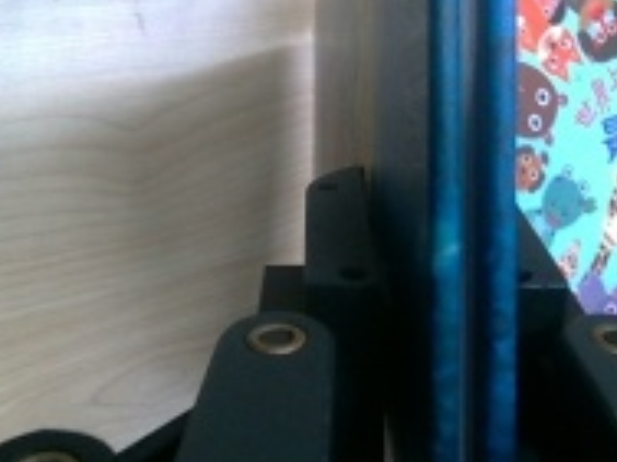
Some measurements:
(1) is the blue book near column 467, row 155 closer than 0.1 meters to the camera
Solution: yes
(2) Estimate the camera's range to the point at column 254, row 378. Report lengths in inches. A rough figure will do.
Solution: 3 inches
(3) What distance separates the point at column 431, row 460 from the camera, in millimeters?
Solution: 69 millimeters
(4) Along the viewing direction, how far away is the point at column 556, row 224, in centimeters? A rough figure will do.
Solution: 41 centimeters
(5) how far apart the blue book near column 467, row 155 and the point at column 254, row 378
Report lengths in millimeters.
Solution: 30 millimeters
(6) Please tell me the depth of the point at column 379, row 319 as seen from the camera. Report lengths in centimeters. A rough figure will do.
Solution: 8 centimeters
